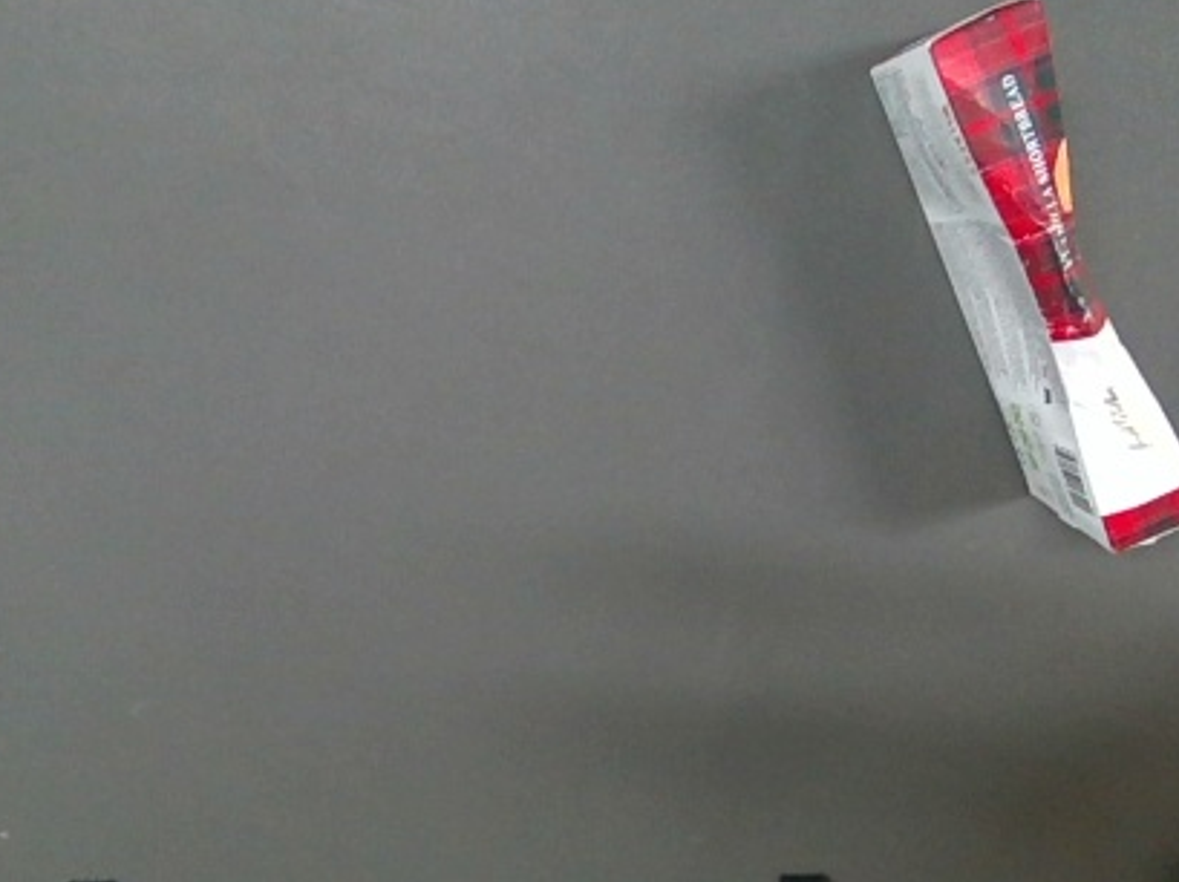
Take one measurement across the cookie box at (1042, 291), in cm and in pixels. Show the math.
Physical size ≈ 20.9 cm
Edges: (954, 28), (1129, 550)
Size in pixels = √((1129 - 954)² + (550 - 28)²) = 551 px
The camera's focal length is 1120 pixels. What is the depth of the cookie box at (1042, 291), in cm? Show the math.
Distance from the camera = focal length × physical size / size in pixels = 1120 × 20.9 / 551 = 42.5 cm
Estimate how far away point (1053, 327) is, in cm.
41.4
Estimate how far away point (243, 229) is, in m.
0.527
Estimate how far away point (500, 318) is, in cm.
53.0
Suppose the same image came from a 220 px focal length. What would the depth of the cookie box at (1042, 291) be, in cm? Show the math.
Distance from the camera = focal length × physical size / size in pixels = 220 × 20.9 / 551 = 8.3 cm
